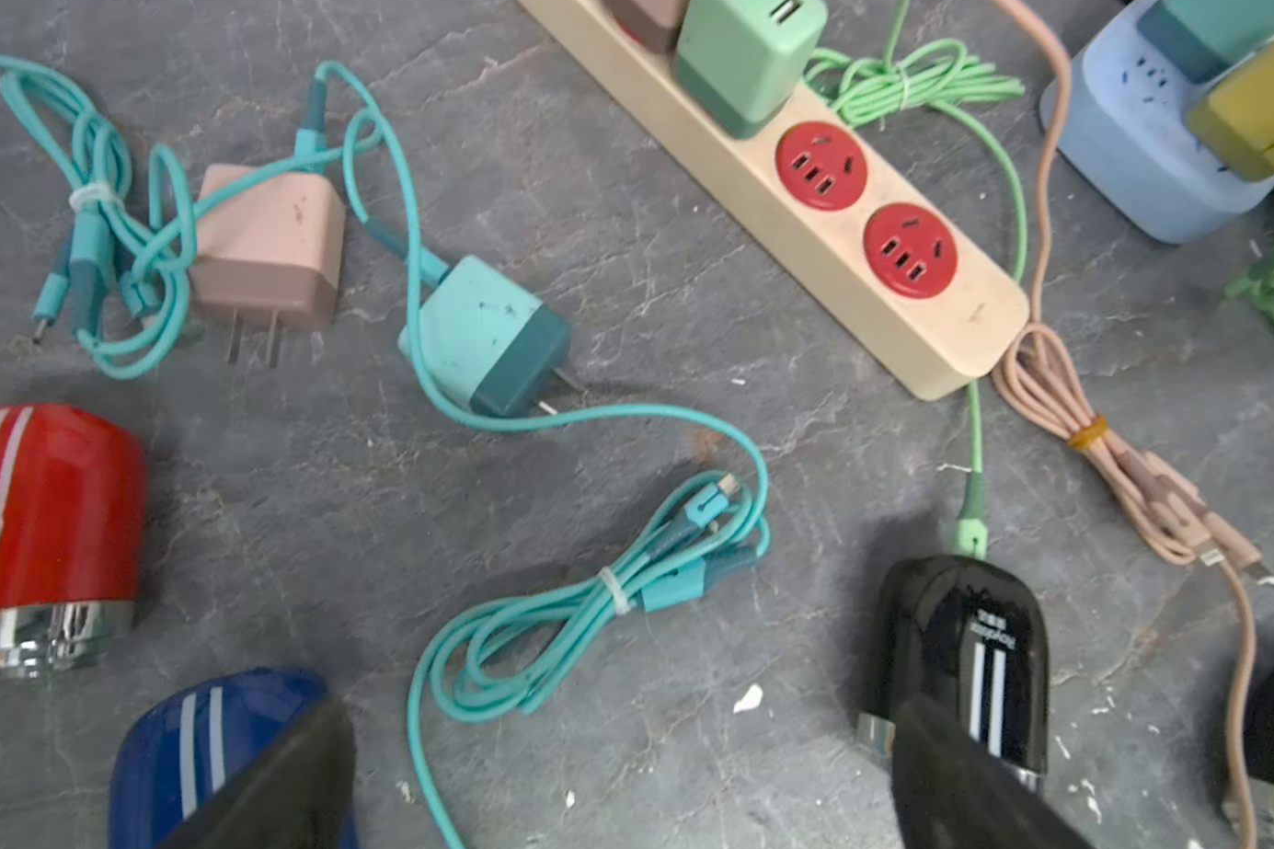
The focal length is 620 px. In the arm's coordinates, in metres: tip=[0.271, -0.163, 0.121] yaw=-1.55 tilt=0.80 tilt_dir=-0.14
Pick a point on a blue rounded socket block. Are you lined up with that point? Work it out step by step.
Blue rounded socket block: at (1130, 144)
Spot straight below the gripper: (574, 656)
Offset right in the picture ~ 0.241 m
Offset up in the picture ~ 0.189 m
Picture right, in the arm's axes = (cos(yaw), sin(yaw)) = (cos(-1.55), sin(-1.55)) = (0.021, -1.000)
Picture up, in the arm's axes = (-sin(yaw), cos(yaw)) = (1.000, 0.021)
Move = offset right * picture right + offset up * picture up = 0.241 * (0.021, -1.000) + 0.189 * (1.000, 0.021) = (0.194, -0.237) m
Target = tip + move = (0.271, -0.163) + (0.194, -0.237) = (0.465, -0.400) m
Distance to move = sqrt(0.194**2 + (-0.237)**2) = 0.306 m
Lined up (within 0.02 m)? 0.306 >= 0.02, so no
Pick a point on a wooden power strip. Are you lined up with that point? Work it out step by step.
Wooden power strip: at (940, 340)
Spot straight below the gripper: (574, 656)
Offset right in the picture ~ 0.131 m
Offset up in the picture ~ 0.096 m
Picture right, in the arm's axes = (cos(yaw), sin(yaw)) = (cos(-1.55), sin(-1.55)) = (0.021, -1.000)
Picture up, in the arm's axes = (-sin(yaw), cos(yaw)) = (1.000, 0.021)
Move = offset right * picture right + offset up * picture up = 0.131 * (0.021, -1.000) + 0.096 * (1.000, 0.021) = (0.099, -0.129) m
Target = tip + move = (0.271, -0.163) + (0.099, -0.129) = (0.370, -0.292) m
Distance to move = sqrt(0.099**2 + (-0.129)**2) = 0.163 m
Lined up (within 0.02 m)? 0.163 >= 0.02, so no
